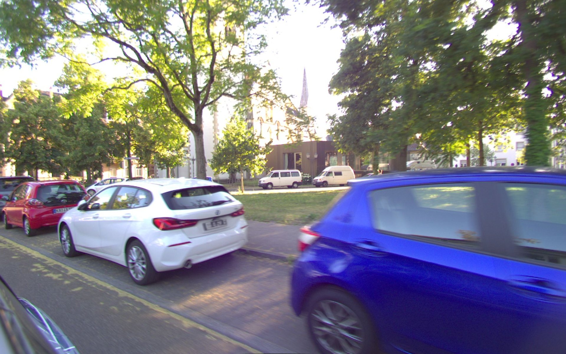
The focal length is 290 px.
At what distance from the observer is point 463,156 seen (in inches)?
557

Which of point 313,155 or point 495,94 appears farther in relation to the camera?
point 313,155

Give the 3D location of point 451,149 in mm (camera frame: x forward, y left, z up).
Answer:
(14548, -8556, 1295)

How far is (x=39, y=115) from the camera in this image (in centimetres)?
3181

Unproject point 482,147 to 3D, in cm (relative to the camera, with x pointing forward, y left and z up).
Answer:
(2336, -1620, 219)

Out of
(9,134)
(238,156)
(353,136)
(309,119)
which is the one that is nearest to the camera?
(309,119)

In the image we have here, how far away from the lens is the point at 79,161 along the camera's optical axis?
29586 mm

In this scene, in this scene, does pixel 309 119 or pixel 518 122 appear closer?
pixel 309 119

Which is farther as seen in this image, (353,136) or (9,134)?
(9,134)

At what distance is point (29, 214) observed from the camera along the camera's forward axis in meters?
7.61

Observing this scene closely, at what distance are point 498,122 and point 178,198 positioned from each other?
34355 millimetres

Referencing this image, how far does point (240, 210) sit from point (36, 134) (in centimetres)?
3741

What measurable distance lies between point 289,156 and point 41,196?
127 feet

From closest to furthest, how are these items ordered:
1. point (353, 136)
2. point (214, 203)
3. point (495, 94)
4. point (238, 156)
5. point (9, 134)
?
1. point (214, 203)
2. point (495, 94)
3. point (353, 136)
4. point (238, 156)
5. point (9, 134)

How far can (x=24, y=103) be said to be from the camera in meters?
33.7

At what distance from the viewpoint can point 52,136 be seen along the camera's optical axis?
106ft

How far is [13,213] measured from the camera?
27.3 feet

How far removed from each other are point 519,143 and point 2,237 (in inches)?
3150

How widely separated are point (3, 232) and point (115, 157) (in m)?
43.8

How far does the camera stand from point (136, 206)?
428 cm

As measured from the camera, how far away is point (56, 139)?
1315 inches

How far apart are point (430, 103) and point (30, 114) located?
38.4 meters

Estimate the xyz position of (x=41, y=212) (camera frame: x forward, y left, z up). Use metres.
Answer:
(7.79, 6.29, -0.95)
